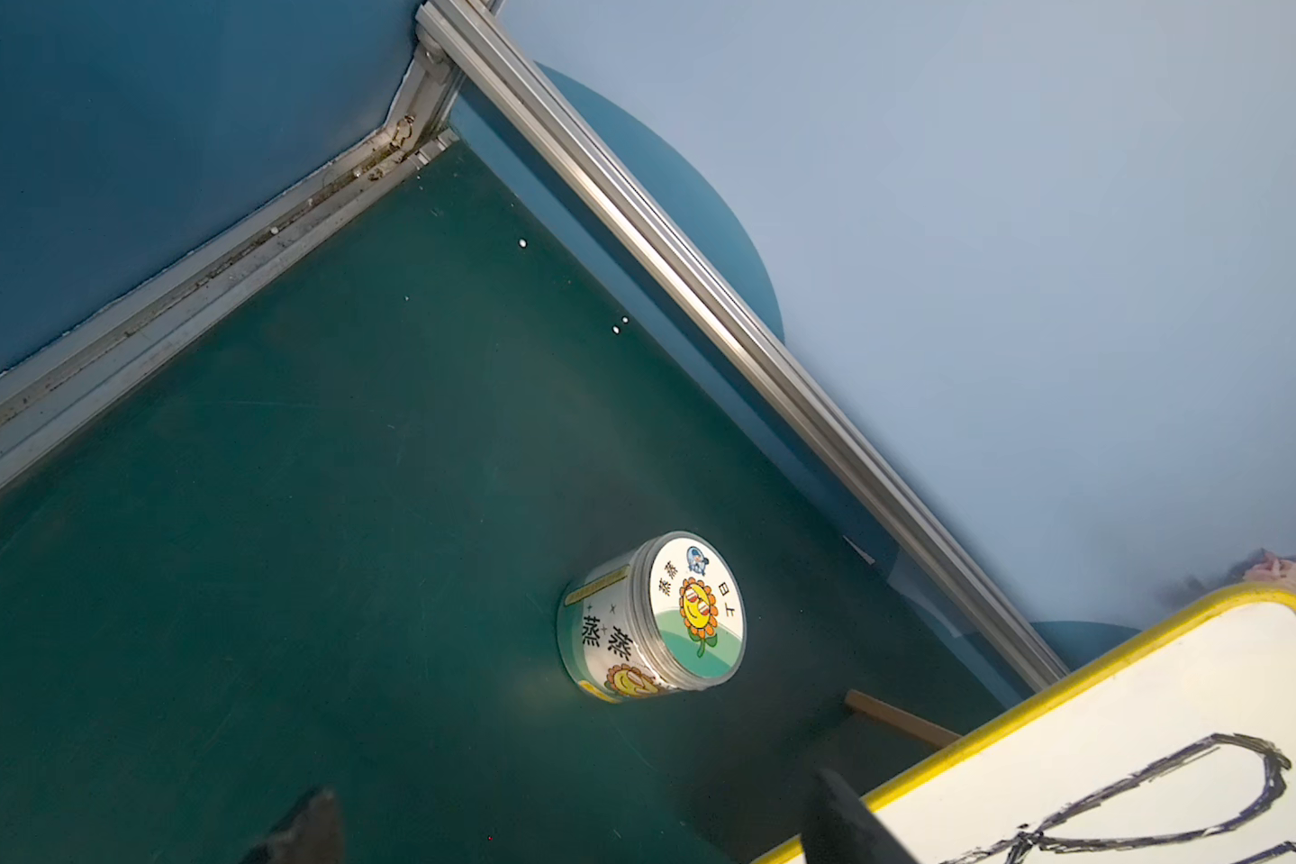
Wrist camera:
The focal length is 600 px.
- Look at the whiteboard seen at (1206, 794): is the round labelled jar seen at (654, 617) to its left or its right in the photo?
- left
- The round labelled jar seen at (654, 617) remains still. In the picture, must the whiteboard seen at (1206, 794) travel down or up to get to it?
- up
